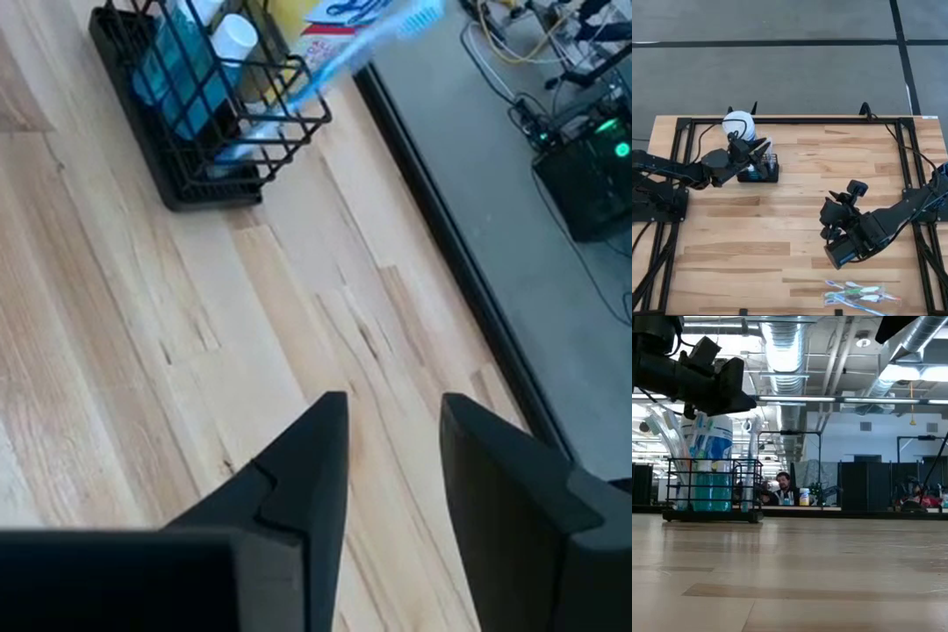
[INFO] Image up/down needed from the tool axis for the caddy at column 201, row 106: up
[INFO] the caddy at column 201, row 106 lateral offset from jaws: 98mm to the left
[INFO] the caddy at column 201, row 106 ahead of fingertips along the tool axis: 285mm
